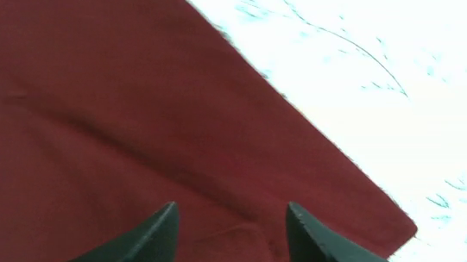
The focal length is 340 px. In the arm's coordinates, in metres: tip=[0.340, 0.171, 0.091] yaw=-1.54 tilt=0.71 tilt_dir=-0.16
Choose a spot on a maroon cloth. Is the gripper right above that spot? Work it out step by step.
Maroon cloth: at (108, 108)
Going straight down, the gripper lands at: (214, 175)
Offset right in the image ~ -0.064 m
Offset up in the image ~ 0.043 m
Image right, in the arm's axes = (cos(yaw), sin(yaw)) = (cos(-1.54), sin(-1.54)) = (0.031, -1.000)
Image up, in the arm's axes = (-sin(yaw), cos(yaw)) = (1.000, 0.031)
Move = offset right * image right + offset up * image up = -0.064 * (0.031, -1.000) + 0.043 * (1.000, 0.031) = (0.041, 0.065) m
Goal = tip + move = (0.340, 0.171) + (0.041, 0.065) = (0.381, 0.236) m
Length of the move = sqrt(0.041**2 + 0.065**2) = 0.077 m
Lined up (within 0.02 m)? 0.077 >= 0.02, so no
